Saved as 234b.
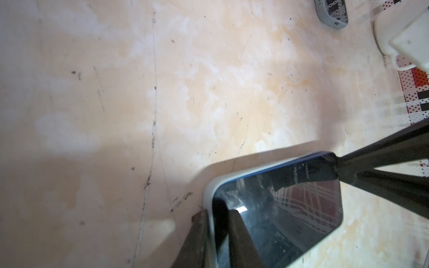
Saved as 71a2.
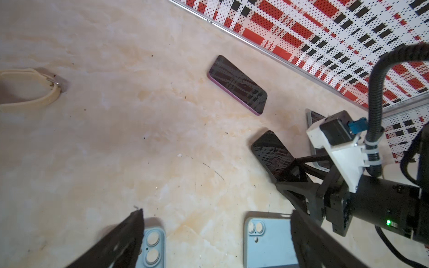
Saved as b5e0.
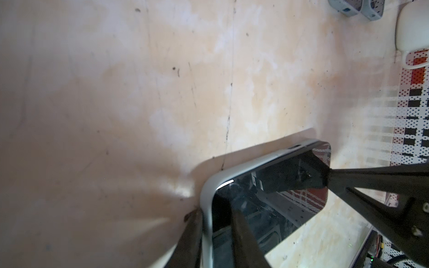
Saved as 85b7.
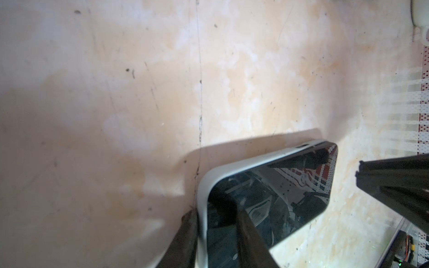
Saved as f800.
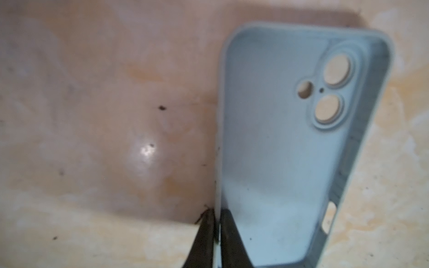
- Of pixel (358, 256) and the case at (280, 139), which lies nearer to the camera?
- the case at (280, 139)
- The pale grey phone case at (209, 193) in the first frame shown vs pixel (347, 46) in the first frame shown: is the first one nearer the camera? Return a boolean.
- true
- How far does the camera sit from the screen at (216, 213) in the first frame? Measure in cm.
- 9.3 cm
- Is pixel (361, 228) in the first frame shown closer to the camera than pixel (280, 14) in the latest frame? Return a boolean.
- false
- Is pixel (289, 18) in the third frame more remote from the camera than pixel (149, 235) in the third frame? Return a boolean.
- true
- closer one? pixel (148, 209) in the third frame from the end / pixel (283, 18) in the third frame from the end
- pixel (148, 209) in the third frame from the end
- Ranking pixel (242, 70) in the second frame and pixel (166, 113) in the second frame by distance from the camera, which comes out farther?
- pixel (242, 70) in the second frame
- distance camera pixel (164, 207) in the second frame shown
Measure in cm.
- 22.1 cm
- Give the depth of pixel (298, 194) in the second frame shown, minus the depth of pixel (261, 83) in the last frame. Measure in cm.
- 18.4 cm
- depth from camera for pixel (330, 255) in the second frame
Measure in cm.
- 6.4 cm
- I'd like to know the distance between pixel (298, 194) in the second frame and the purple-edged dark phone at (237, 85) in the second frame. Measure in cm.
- 22.9 cm
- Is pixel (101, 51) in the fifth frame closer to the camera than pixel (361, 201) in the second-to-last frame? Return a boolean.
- true
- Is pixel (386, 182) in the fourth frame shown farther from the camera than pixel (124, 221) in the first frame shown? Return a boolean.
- true
